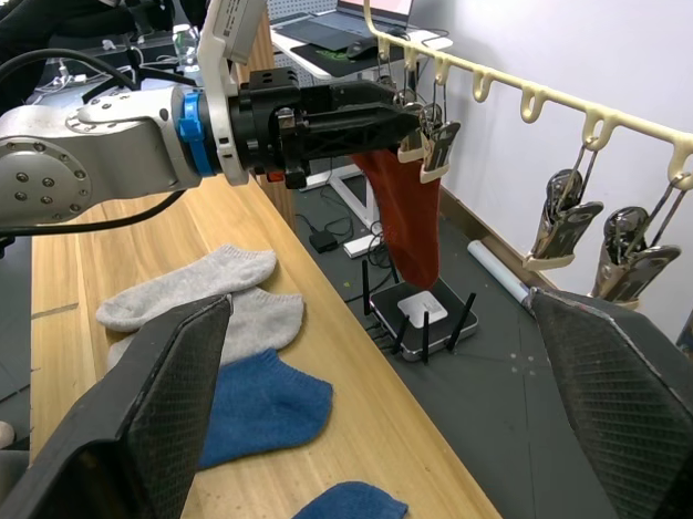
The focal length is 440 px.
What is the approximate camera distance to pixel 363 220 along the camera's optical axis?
1.54 m

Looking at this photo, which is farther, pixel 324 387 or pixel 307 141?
pixel 324 387

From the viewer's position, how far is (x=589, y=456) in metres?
0.08

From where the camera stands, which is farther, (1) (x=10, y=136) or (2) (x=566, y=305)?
(1) (x=10, y=136)

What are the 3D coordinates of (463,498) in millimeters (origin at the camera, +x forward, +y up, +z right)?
(299, -167, 82)

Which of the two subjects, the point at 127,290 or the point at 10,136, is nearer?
the point at 10,136

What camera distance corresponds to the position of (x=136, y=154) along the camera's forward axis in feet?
0.78

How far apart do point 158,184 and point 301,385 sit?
0.20 metres

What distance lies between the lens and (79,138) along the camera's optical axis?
219 millimetres

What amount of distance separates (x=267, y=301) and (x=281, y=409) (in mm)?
118

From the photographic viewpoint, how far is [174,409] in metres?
0.07

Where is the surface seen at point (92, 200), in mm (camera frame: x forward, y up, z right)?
(243, 33, -145)

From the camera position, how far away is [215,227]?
0.54 meters

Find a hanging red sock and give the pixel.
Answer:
[410, 216]

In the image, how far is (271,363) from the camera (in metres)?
0.38

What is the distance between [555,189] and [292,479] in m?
0.26

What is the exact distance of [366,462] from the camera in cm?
32.1
